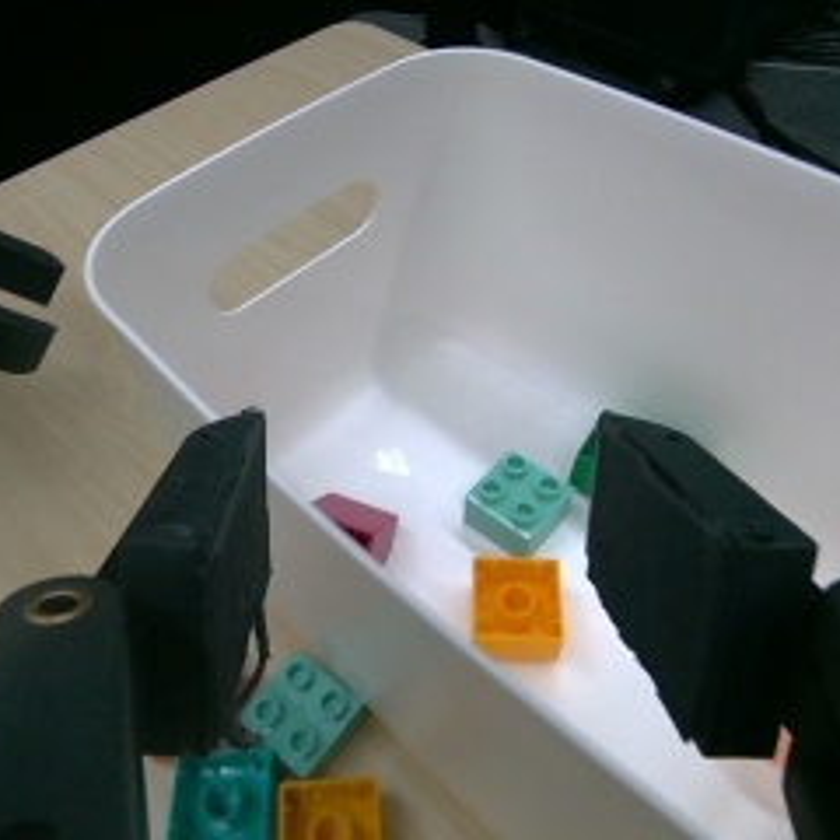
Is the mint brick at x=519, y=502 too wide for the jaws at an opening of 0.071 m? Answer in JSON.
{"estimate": false}
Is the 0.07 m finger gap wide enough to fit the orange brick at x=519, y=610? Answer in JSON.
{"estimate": true}
